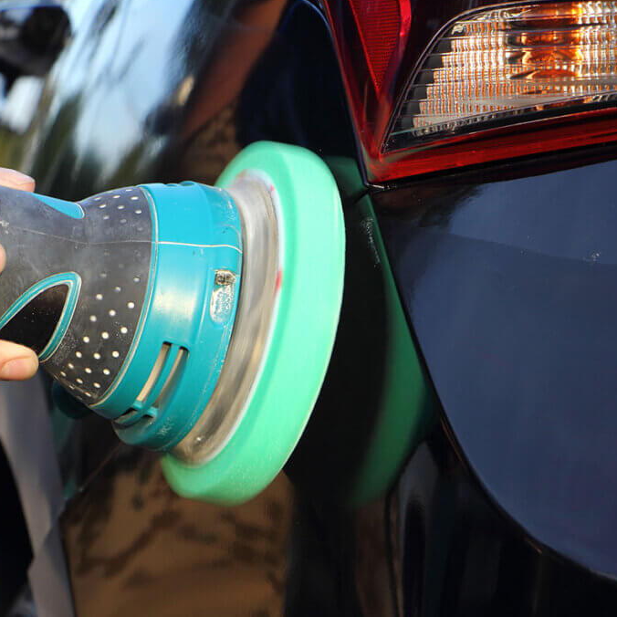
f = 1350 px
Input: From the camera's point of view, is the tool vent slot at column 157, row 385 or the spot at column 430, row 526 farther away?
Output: I'd go with the tool vent slot at column 157, row 385.
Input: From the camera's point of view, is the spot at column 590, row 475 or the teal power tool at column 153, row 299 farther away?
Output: I'd go with the teal power tool at column 153, row 299.
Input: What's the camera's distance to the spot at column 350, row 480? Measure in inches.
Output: Somewhere near 18.3 inches.
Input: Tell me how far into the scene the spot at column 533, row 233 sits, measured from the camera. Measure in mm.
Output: About 448 millimeters from the camera.
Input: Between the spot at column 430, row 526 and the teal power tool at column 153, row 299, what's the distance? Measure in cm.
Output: It comes to 14.1 centimeters.
